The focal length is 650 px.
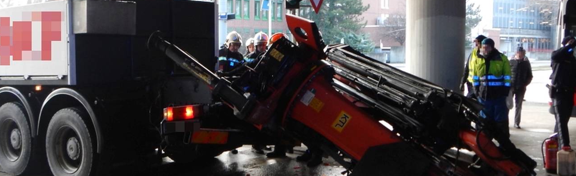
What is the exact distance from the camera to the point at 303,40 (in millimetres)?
6128

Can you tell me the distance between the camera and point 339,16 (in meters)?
35.5

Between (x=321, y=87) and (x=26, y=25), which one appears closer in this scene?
(x=321, y=87)

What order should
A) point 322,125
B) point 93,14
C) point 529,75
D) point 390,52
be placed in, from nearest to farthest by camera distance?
point 322,125
point 93,14
point 529,75
point 390,52

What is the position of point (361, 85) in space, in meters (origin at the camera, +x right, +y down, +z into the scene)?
(0.73, -0.02, 6.41)

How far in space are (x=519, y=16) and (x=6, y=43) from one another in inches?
2543

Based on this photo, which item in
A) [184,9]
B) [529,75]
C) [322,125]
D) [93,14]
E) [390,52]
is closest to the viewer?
[322,125]

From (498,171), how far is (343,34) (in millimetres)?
30155

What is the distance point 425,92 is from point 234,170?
352 centimetres

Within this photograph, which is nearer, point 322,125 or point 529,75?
point 322,125

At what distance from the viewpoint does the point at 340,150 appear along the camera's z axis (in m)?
5.95

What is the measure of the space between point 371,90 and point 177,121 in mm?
1993

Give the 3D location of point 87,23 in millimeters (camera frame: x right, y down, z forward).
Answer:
(-2134, -688, 6915)

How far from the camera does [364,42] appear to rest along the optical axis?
37.6 meters

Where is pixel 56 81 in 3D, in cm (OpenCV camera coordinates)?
(-261, -8, 735)

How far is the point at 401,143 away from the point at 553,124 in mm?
9410

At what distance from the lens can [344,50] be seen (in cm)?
715

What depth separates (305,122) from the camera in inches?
236

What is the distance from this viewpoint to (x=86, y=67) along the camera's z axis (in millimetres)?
7158

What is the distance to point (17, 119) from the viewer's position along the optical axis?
320 inches

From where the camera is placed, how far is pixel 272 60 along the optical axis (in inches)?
240

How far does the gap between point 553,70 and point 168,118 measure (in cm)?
577

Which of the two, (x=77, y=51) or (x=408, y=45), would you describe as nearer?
(x=77, y=51)
